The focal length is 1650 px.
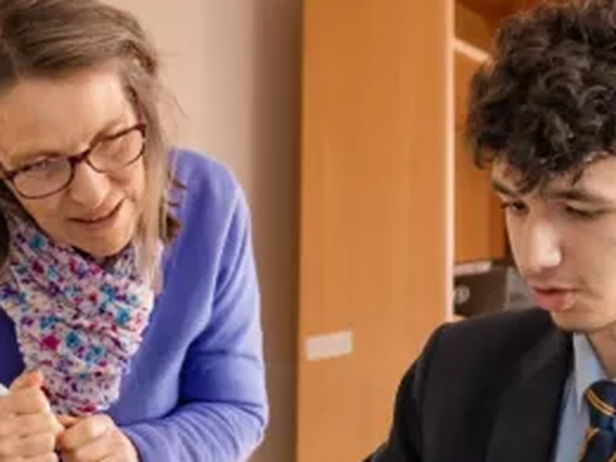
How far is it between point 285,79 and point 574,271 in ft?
6.75

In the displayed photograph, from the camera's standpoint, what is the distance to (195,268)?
169 cm

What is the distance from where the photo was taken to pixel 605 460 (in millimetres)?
1289

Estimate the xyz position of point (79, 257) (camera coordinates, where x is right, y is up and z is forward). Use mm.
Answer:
(-226, -26, 1624)

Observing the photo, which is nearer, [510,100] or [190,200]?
[510,100]

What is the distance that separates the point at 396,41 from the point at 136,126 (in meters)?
1.60

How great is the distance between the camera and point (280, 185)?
3.31 metres

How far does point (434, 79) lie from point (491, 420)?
1735mm

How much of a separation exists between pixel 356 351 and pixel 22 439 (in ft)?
5.54

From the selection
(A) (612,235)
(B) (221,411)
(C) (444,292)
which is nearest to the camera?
(A) (612,235)

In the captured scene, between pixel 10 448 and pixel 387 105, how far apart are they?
1810 millimetres

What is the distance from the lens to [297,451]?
10.3 ft

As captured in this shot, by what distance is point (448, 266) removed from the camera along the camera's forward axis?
2.98m

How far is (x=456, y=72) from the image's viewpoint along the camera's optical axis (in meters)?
3.23

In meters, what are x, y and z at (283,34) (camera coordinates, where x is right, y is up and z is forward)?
(-0.05, 0.40, 3.35)

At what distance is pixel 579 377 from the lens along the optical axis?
1362 mm

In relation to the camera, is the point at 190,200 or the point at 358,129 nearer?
the point at 190,200

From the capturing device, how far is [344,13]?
3.21 meters

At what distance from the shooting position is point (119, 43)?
1.59 metres

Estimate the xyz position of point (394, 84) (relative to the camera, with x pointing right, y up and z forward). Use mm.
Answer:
(162, 276, 3116)

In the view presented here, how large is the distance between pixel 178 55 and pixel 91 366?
1.52m

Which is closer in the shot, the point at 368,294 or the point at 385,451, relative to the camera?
the point at 385,451

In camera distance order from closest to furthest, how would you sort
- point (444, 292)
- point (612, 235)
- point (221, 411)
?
point (612, 235)
point (221, 411)
point (444, 292)
